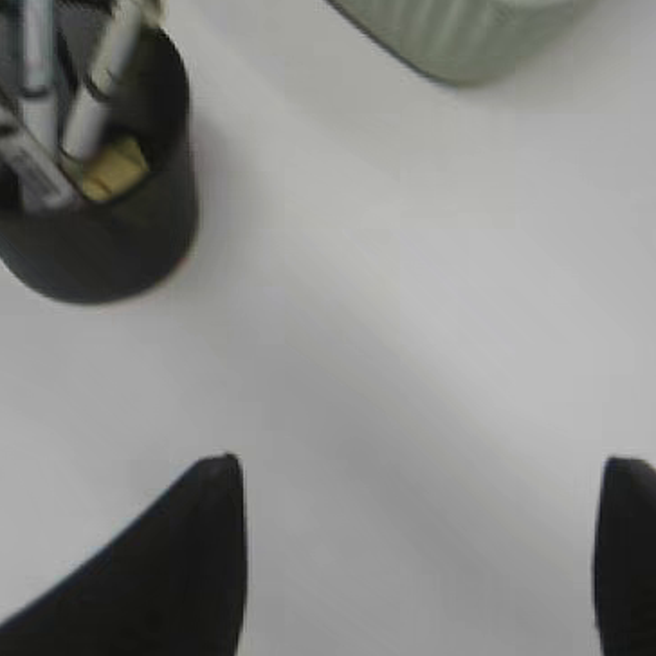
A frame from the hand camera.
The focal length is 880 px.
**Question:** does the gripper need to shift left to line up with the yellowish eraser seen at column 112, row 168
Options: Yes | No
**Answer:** Yes

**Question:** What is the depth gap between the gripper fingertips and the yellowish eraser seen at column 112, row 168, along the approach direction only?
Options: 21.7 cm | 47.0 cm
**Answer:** 21.7 cm

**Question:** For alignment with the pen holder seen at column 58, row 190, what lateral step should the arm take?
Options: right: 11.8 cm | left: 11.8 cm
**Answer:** left: 11.8 cm

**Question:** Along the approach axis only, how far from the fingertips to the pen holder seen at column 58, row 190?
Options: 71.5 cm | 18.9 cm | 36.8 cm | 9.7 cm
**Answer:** 18.9 cm

